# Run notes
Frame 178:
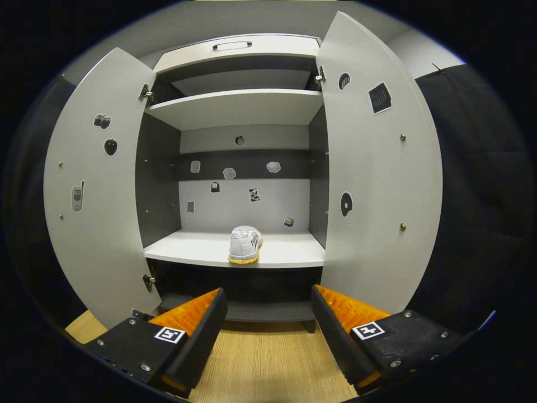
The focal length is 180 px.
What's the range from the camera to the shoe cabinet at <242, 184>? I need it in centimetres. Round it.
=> Approximately 64 cm.
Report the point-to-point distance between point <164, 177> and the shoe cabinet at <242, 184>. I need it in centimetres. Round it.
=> That's roughly 28 cm.
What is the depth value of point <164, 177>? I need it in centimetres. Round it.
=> Looks like 52 cm.
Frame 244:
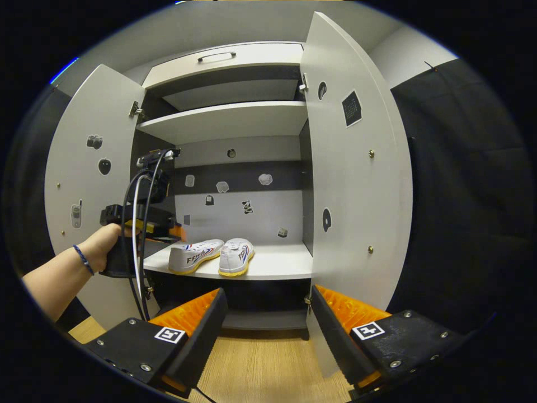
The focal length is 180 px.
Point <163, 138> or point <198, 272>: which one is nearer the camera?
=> Point <198, 272>.
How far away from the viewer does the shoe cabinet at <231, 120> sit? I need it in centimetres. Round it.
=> Estimated at 46 cm.
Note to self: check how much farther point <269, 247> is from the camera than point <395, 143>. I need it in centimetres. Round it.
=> The gap is 48 cm.
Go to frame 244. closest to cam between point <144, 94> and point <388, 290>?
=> Point <388, 290>, by the look of it.
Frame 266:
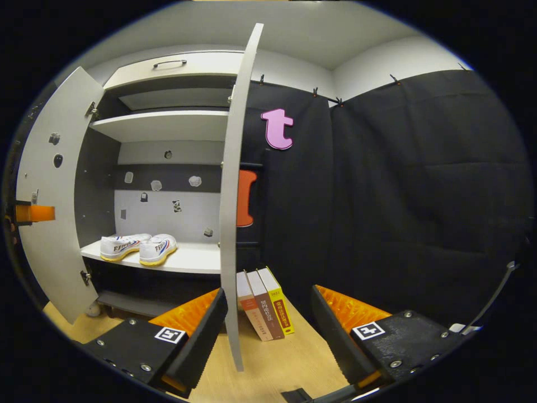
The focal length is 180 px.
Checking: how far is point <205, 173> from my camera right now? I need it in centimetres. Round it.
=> 65 cm or so.
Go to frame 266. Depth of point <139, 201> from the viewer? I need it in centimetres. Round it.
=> I'd estimate 57 cm.
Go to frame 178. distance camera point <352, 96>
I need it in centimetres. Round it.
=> Estimated at 20 cm.
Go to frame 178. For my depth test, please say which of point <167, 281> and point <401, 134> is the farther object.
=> It would be point <167, 281>.
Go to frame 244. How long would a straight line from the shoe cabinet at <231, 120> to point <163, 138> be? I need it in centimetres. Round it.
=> About 27 cm.
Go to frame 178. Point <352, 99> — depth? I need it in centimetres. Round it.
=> I'd estimate 21 cm.
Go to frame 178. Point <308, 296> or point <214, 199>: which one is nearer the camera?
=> That would be point <308, 296>.
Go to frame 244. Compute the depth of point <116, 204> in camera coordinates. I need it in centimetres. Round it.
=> Point <116, 204> sits about 30 cm away.
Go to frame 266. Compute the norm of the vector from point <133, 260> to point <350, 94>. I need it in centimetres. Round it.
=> Looks like 204 cm.
